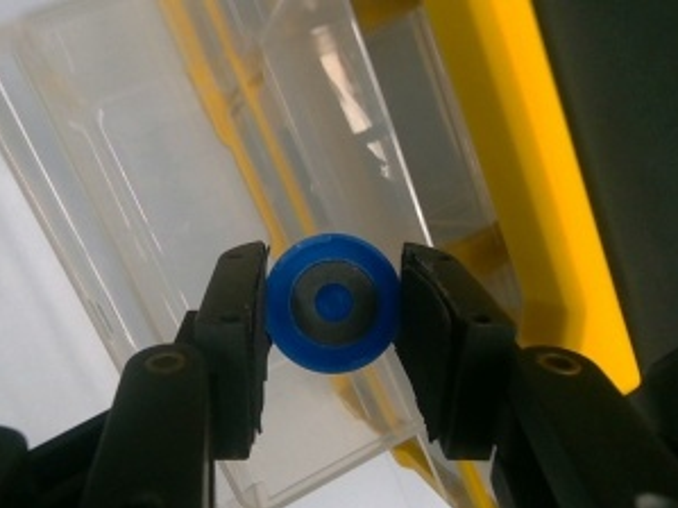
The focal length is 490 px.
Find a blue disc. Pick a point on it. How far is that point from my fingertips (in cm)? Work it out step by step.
Where the fingertips would meet: pixel (332, 309), depth ≈ 11.2 cm
Blue disc: pixel (332, 277), depth ≈ 9.0 cm
Ahead = object depth - fingertip depth = 9.0 - 11.2 = -2.2 cm
Right of the fingertips ≈ -0.2 cm
Down from the fingertips ≈ -0.7 cm
Distance = √(ahead² + right² + down²) = √((-2.2)² + (-0.2)² + (-0.7)²) = 2.3 cm
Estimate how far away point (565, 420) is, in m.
0.059
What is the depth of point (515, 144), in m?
0.102
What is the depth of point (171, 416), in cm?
6.1
